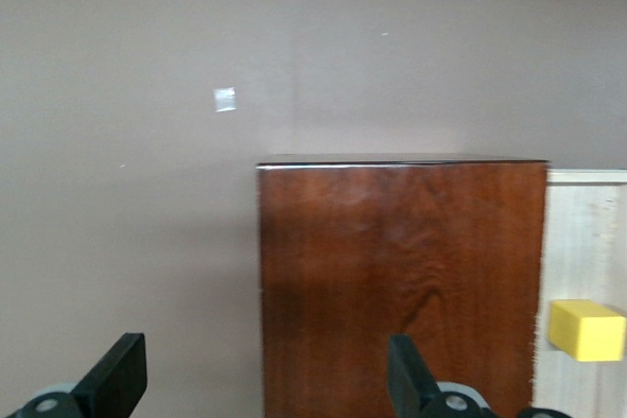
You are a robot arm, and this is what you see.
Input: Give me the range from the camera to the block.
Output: Approximately 42.4 cm.
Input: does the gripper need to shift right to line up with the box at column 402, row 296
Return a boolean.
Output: True
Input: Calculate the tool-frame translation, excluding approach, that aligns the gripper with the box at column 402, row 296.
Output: 10.8 cm right and 4.9 cm down.
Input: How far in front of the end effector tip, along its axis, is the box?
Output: Approximately 20.3 cm.
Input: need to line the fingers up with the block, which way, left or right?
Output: Right.
